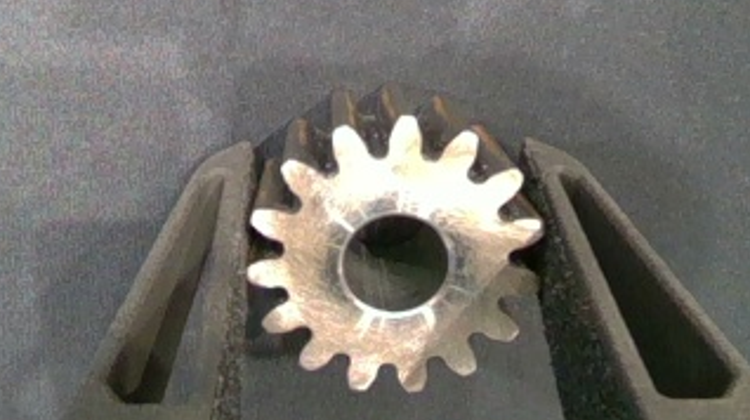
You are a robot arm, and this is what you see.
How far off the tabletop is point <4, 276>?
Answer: About 0.0 inches
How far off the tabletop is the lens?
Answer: About 4.7 inches
